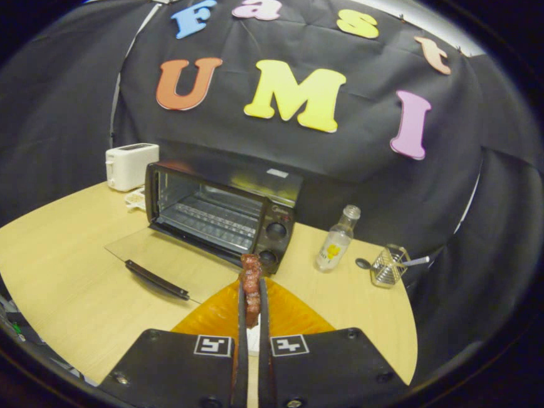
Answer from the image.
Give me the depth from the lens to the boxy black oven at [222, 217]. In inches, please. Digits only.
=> 21.5
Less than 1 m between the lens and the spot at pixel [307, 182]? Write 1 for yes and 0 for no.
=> 1
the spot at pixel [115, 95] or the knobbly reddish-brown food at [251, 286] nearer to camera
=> knobbly reddish-brown food at [251, 286]
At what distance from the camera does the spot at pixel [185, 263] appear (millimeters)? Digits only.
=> 401
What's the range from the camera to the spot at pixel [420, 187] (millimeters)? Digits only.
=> 657
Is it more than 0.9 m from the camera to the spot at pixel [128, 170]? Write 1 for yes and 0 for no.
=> 0
